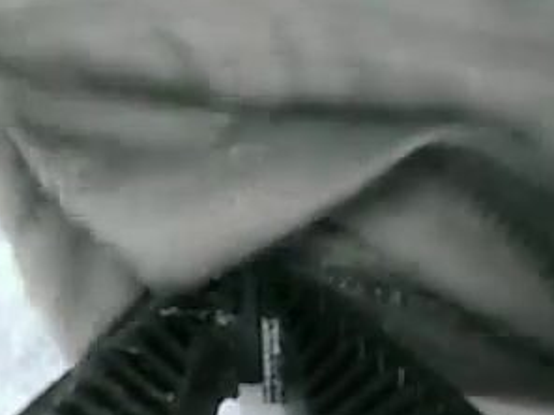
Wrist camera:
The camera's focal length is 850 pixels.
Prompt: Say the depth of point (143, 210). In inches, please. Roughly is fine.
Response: Depth: 5 in.

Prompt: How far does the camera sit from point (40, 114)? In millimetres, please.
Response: It's about 122 mm away.

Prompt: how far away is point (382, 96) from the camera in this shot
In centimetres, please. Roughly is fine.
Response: 11 cm.

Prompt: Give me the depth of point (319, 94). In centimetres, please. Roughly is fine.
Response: 12 cm or so.

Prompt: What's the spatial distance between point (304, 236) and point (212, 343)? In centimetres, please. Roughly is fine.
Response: 2 cm or so.

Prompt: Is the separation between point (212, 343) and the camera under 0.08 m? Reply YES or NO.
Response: NO

